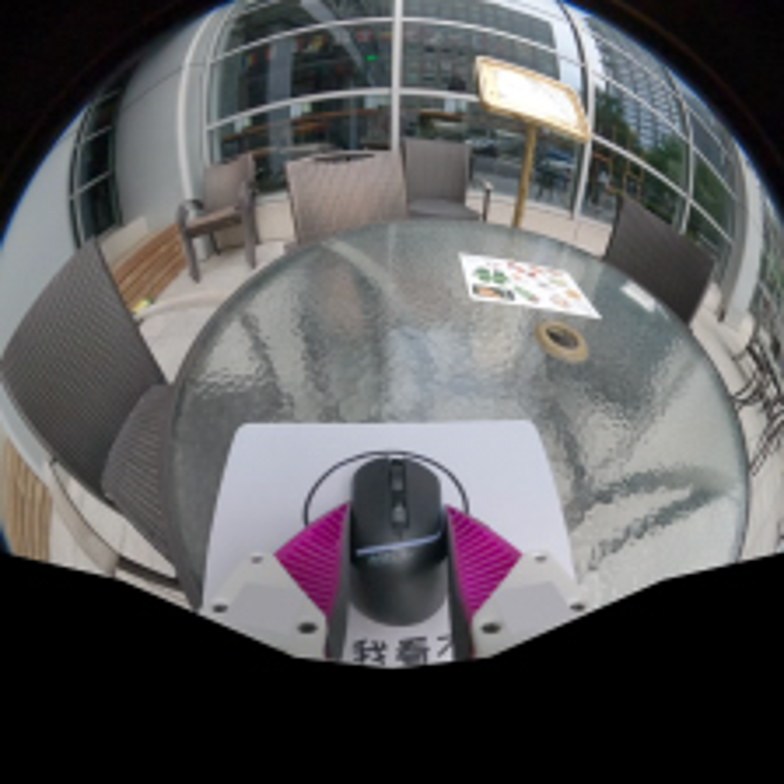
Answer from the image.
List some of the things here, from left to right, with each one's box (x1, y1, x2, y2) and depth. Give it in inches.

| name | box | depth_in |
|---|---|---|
| brown wicker chair | [175, 154, 259, 280] | 75.7 |
| brown wicker chair | [287, 150, 406, 245] | 40.1 |
| brown wicker chair | [402, 136, 494, 220] | 74.8 |
| sticker sheet | [462, 256, 602, 318] | 17.1 |
| tape roll | [536, 322, 588, 364] | 13.3 |

